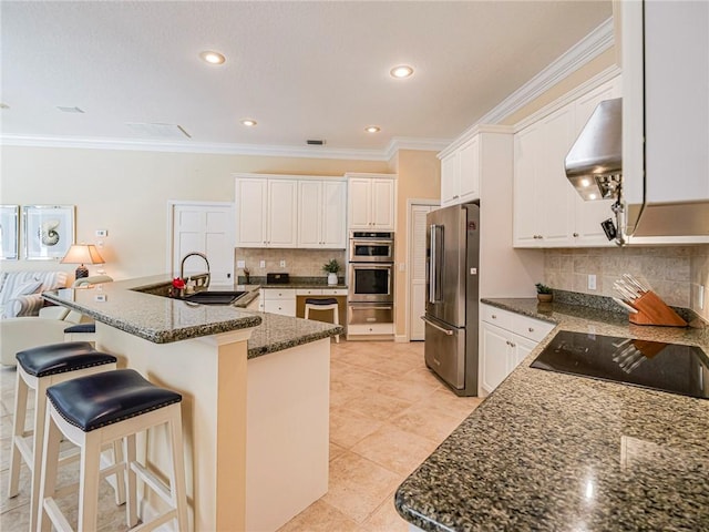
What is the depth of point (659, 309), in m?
1.954
